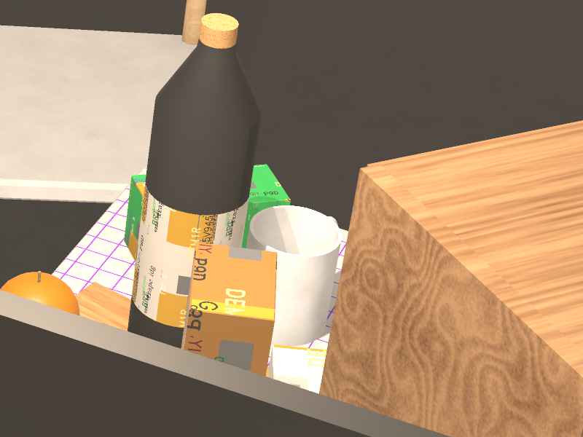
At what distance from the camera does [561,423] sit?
57.21 inches

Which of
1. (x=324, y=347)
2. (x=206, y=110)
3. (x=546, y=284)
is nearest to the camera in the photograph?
(x=546, y=284)

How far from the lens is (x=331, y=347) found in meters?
1.693

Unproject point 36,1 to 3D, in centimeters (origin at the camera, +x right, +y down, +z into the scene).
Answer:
(-48.6, -41.5, 412.5)

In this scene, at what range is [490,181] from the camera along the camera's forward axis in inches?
63.80

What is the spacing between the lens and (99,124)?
2.868 meters

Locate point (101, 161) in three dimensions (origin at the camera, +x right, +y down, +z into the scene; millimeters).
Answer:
(-245, -74, 2792)

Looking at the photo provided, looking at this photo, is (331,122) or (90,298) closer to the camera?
(90,298)

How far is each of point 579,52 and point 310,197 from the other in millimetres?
852

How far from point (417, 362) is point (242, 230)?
279 mm

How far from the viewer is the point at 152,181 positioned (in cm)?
178.3

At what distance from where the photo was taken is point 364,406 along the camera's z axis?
5.472 feet

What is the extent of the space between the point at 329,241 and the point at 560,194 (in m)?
0.341

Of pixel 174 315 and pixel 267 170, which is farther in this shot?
pixel 267 170

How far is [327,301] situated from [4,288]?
288 mm

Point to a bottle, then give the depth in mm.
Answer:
(193,176), 1754 mm

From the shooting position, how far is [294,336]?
6.233 feet

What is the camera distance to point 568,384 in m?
1.438
